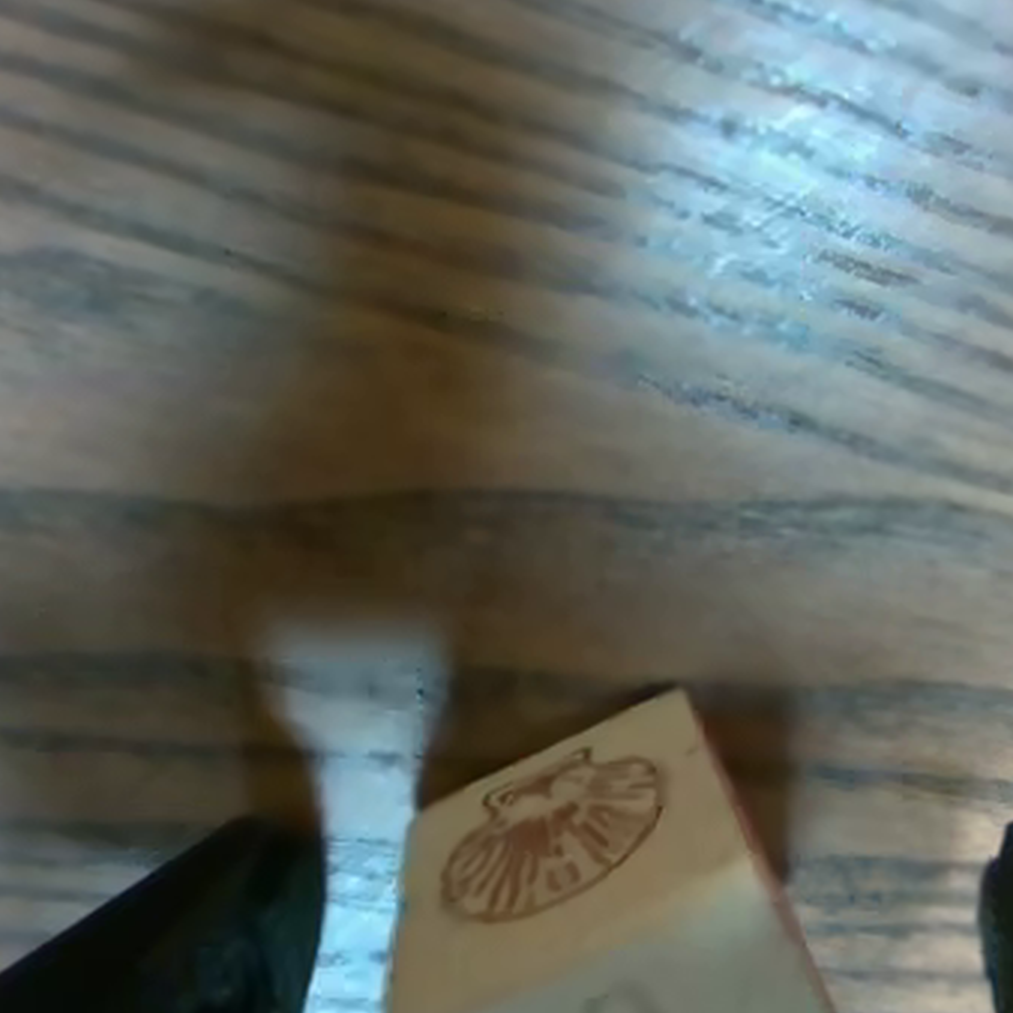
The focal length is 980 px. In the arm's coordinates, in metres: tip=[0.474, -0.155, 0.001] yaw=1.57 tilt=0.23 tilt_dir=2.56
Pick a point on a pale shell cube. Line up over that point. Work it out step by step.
Pale shell cube: at (582, 861)
Going straight down, the gripper lands at: (601, 876)
Offset right in the image ~ -0.003 m
Offset up in the image ~ 0.010 m
Image right, in the arm's axes = (cos(yaw), sin(yaw)) = (cos(1.57), sin(1.57)) = (0.001, 1.000)
Image up, in the arm's axes = (-sin(yaw), cos(yaw)) = (-1.000, 0.001)
Move = offset right * image right + offset up * image up = -0.003 * (0.001, 1.000) + 0.010 * (-1.000, 0.001) = (-0.010, -0.003) m
New position = tip + move = (0.474, -0.155) + (-0.010, -0.003) = (0.464, -0.158) m
Length of the move = sqrt((-0.010)**2 + (-0.003)**2) = 0.010 m
Lined up to begin with (within 0.02 m)? 0.010 < 0.02, so yes
